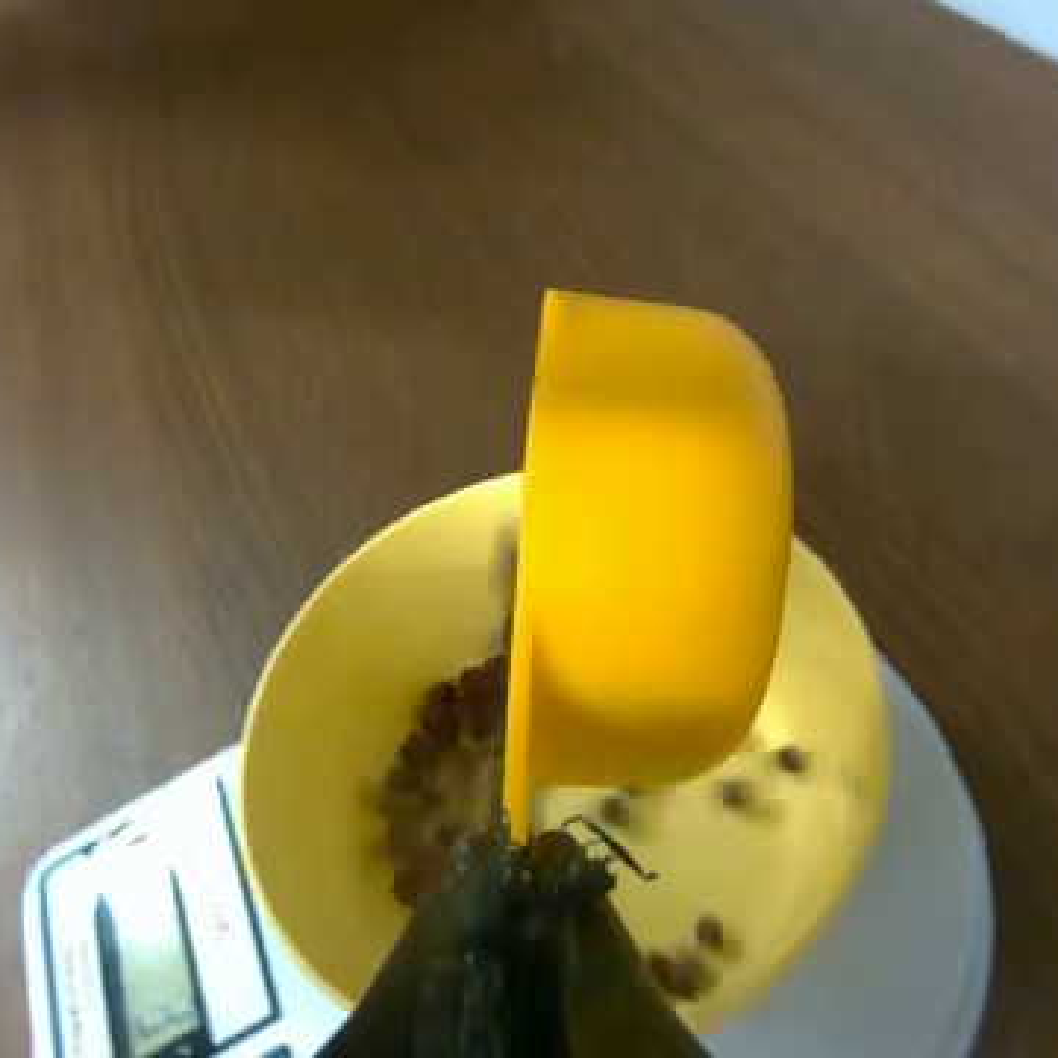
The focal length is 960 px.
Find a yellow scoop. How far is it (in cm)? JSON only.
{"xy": [656, 468], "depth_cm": 9.8}
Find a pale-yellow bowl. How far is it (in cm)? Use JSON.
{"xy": [401, 618], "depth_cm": 21.7}
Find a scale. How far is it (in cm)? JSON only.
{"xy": [166, 980], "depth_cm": 22.4}
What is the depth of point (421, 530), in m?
0.212
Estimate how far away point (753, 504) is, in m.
0.099
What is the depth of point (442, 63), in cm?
54.1
